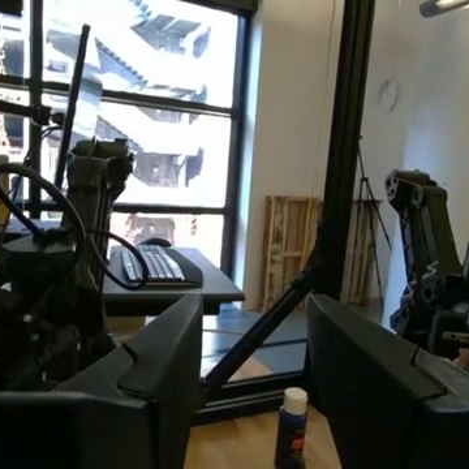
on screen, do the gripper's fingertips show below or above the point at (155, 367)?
above
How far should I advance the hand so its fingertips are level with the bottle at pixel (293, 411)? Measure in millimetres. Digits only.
307
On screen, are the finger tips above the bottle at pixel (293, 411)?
yes
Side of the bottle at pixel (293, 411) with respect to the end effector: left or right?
right
